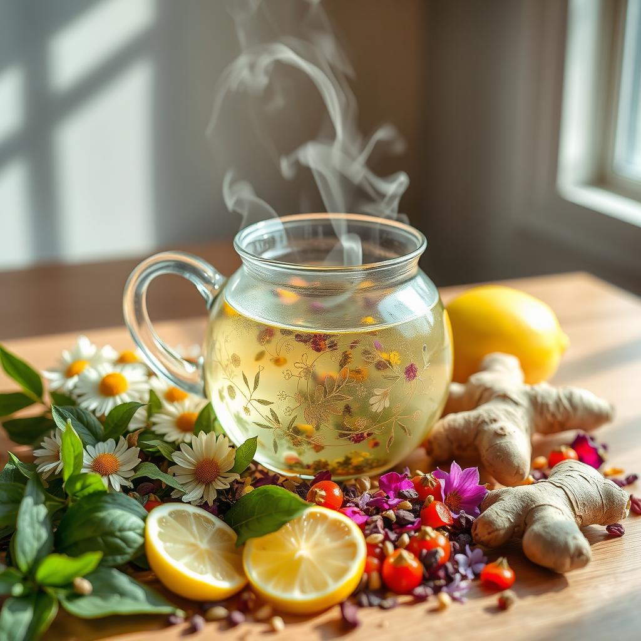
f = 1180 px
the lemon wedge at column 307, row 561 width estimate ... 0.05 m
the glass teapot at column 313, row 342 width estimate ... 0.13 m
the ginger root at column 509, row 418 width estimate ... 0.07 m
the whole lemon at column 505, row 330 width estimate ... 0.06 m
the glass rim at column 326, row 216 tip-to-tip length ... 0.10 m
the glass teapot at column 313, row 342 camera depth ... 0.55 m
